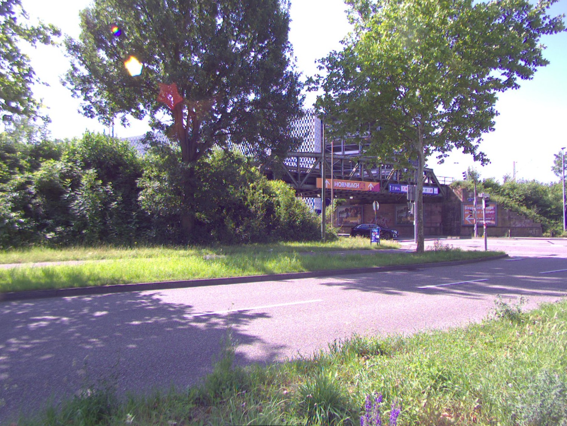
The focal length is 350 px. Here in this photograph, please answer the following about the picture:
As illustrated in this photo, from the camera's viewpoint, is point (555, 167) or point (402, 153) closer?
point (402, 153)

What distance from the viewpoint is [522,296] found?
24.0ft

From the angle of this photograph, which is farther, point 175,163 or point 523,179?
point 523,179

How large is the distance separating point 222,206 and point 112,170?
7853mm

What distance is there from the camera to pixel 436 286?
840 centimetres

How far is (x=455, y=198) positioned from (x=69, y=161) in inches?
1739

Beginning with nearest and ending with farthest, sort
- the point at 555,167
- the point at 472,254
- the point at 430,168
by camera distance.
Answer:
the point at 472,254, the point at 430,168, the point at 555,167

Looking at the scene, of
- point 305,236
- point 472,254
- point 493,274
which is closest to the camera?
point 493,274

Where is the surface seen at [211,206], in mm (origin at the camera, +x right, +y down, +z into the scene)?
(-5066, -433, 24335)

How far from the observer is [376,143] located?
64.0 feet

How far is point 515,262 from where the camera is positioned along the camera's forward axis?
14.2 metres

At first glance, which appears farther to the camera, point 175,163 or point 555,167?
point 555,167

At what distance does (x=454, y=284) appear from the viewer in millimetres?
8834

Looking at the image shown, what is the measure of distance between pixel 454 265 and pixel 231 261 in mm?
8533

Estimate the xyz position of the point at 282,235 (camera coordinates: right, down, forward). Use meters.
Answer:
(-0.12, 1.54, 24.58)

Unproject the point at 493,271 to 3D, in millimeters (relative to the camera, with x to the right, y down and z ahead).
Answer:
(6672, 1787, 11338)

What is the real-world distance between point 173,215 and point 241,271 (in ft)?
45.4

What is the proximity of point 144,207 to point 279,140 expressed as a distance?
1024 cm

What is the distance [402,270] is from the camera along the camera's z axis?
11.9m

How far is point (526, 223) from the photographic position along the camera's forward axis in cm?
4356

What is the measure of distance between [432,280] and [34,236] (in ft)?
60.2

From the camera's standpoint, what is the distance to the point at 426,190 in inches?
1802

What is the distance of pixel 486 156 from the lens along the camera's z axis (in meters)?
18.7
